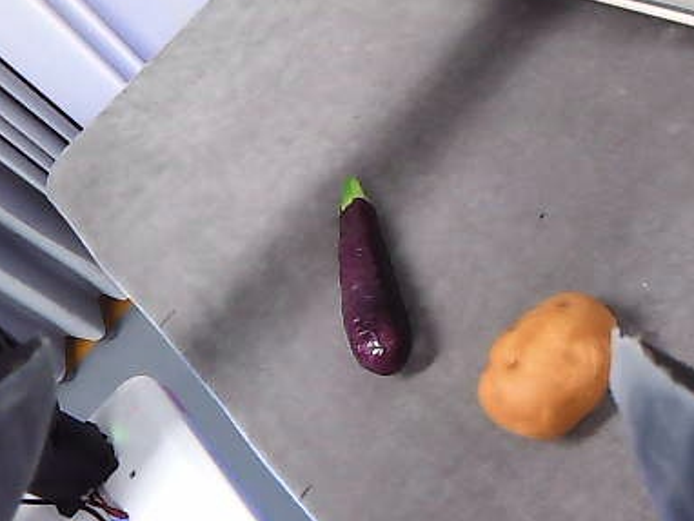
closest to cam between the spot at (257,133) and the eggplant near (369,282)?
eggplant near (369,282)
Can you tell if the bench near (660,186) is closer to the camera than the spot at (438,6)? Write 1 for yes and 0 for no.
1
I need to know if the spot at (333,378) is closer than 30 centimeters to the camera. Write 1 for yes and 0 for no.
0
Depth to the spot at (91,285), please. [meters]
1.813
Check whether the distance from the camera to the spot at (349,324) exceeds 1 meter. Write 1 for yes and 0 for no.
0
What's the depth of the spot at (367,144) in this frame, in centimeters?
69.1
